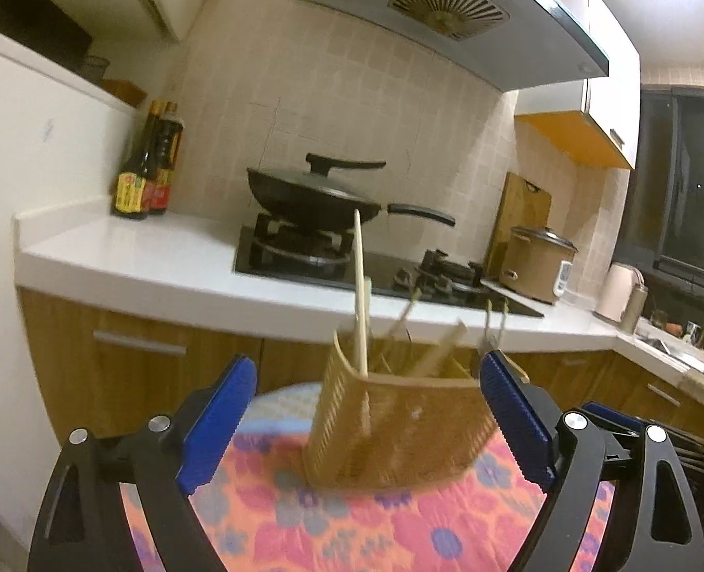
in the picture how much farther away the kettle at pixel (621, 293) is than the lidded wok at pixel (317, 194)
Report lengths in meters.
About 0.351 meters
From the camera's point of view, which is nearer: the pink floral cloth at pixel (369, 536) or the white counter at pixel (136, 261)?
The pink floral cloth
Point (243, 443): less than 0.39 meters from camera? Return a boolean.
True
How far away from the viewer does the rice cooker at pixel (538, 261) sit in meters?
About 0.938 meters
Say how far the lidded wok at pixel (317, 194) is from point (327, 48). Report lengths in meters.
About 0.621 meters
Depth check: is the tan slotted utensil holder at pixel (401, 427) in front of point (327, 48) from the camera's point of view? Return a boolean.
True
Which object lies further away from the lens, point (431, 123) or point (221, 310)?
Point (431, 123)
